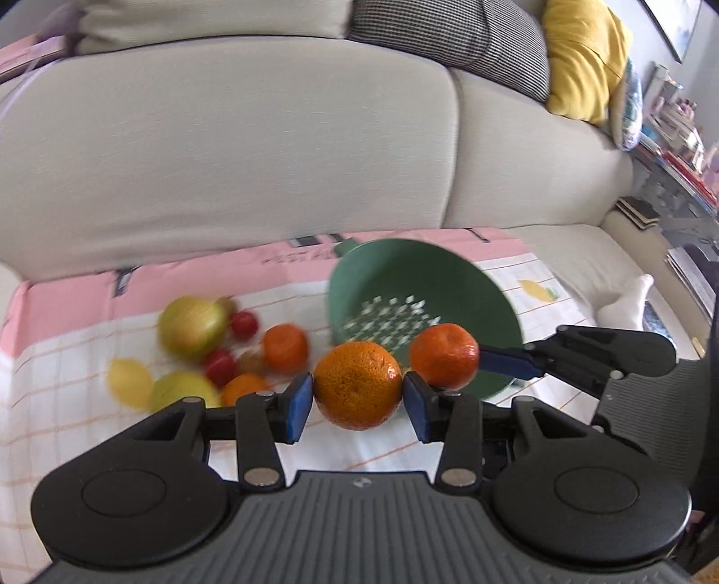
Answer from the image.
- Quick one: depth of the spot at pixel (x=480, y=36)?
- 0.43 metres.
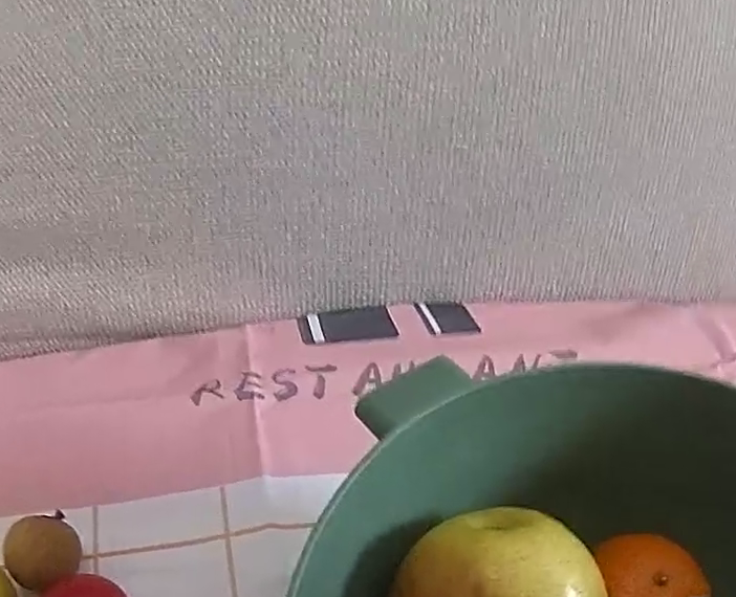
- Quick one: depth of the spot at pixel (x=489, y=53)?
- 0.34 metres.
